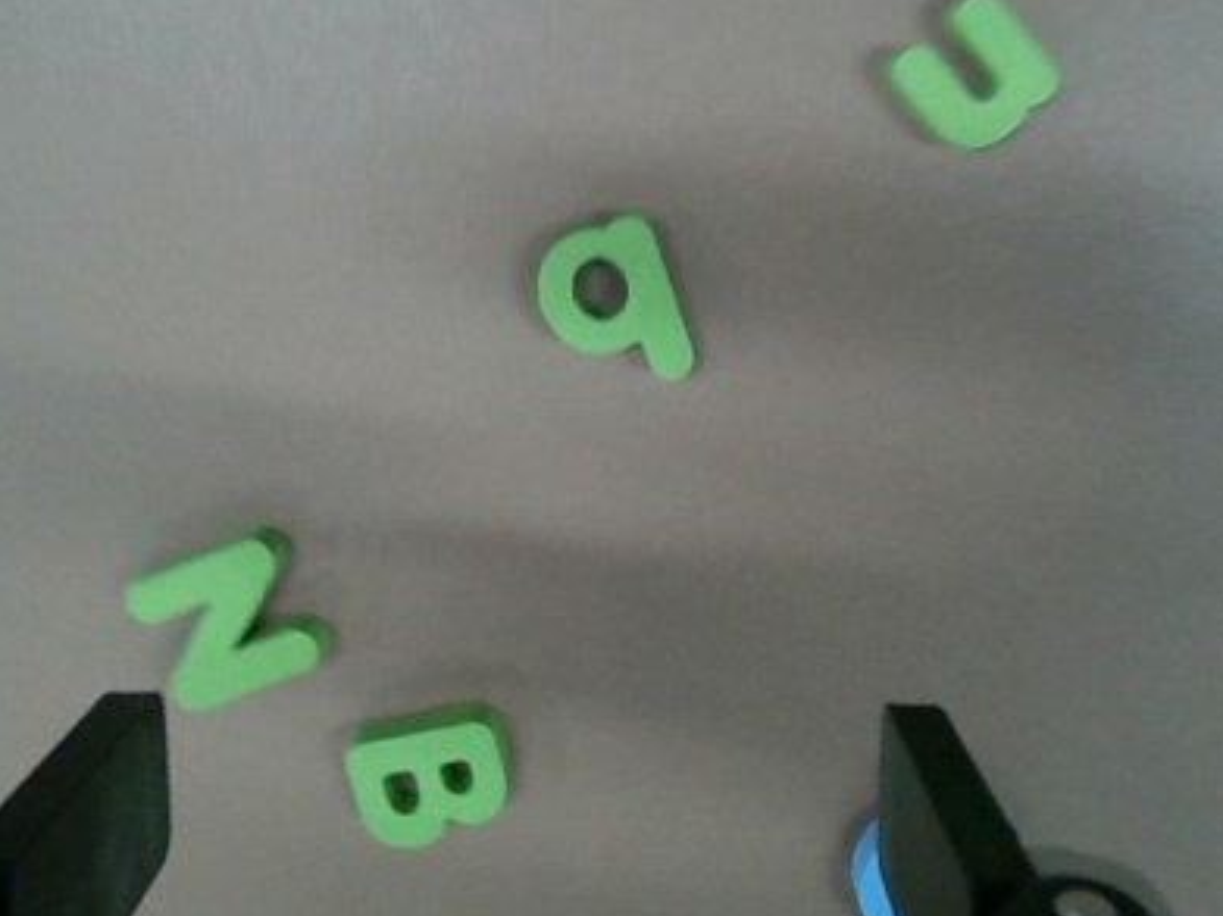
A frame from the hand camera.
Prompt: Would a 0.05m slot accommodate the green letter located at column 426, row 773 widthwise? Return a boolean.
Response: True

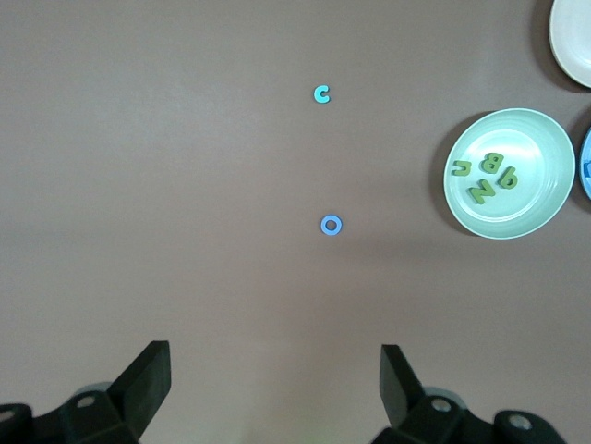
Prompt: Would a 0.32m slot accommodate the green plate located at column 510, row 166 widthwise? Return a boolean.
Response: True

